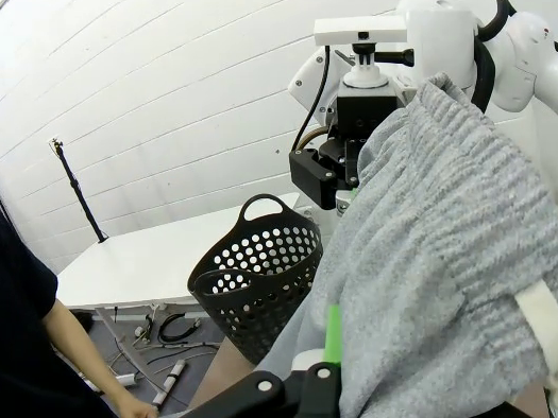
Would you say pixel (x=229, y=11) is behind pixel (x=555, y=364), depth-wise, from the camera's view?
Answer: yes
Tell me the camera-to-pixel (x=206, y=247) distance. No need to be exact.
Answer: 1.3 m
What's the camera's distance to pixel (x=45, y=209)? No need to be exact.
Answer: 2.4 m
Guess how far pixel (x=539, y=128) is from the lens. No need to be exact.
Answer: 1.4 m
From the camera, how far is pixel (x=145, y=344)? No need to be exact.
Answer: 2.3 m
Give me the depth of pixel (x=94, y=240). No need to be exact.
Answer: 2.4 m
